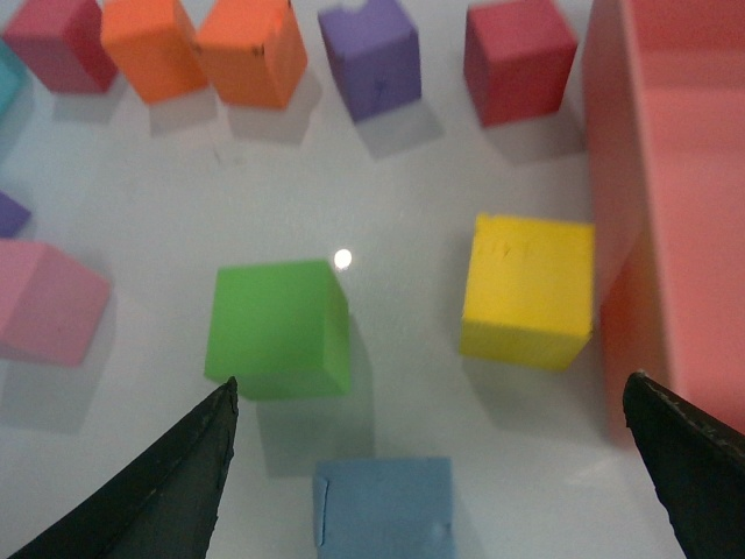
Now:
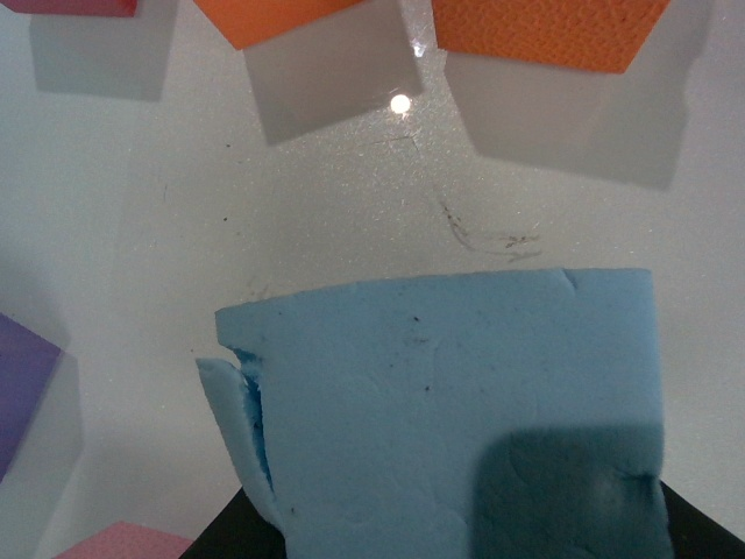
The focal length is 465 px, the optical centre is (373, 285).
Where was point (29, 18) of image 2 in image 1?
[57, 97]
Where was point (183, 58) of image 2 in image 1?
[122, 110]
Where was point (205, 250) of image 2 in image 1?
[113, 177]
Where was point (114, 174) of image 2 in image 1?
[79, 151]
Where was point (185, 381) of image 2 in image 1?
[89, 226]
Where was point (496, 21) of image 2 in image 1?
[235, 91]
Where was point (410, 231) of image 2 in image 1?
[201, 166]
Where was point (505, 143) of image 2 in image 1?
[243, 136]
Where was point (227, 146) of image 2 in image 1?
[133, 140]
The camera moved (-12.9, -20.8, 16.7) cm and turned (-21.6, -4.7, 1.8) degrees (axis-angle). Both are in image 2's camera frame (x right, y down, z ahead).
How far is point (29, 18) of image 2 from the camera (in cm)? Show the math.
Same point in image 1: (57, 97)
Lens distortion: small
Without the rotation = (57, 97) rotated by (21.6, 4.7, -1.8) degrees = (28, -123)
Disparity in y = -123 − 18 = -141 px
Pixels from centre = -123 − 285 = -408 px
Depth = (focal length × move down − pixels from centre × move ahead) / disparity = (465 × (-20.8) − (-408) × 16.7) / (-141) = (-9672 − (-6813.6)) / (-141) = -2858.4 / (-141) = 20.3 cm
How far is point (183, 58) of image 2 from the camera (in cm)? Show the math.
Same point in image 1: (122, 110)
Lens distortion: small
Without the rotation = (122, 110) rotated by (21.6, 4.7, -1.8) degrees = (105, -111)
Disparity in y = -111 − 58 = -169 px
Pixels from centre = -111 − 285 = -396 px
Depth = (focal length × move down − pixels from centre × move ahead) / disparity = (465 × (-20.8) − (-396) × 16.7) / (-169) = (-9672 − (-6613.2)) / (-169) = -3058.8 / (-169) = 18.1 cm
